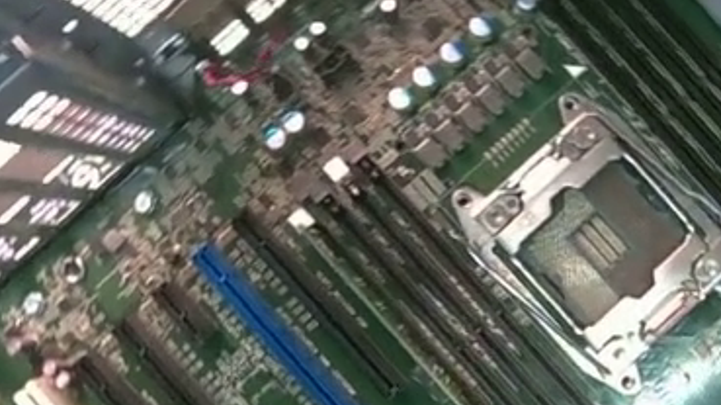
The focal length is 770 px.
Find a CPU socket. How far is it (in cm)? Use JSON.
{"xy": [610, 251], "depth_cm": 29.7}
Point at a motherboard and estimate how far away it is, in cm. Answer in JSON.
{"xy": [481, 222], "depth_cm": 29.6}
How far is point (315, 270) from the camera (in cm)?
29.9
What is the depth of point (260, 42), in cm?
29.8
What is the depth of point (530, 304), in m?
0.292
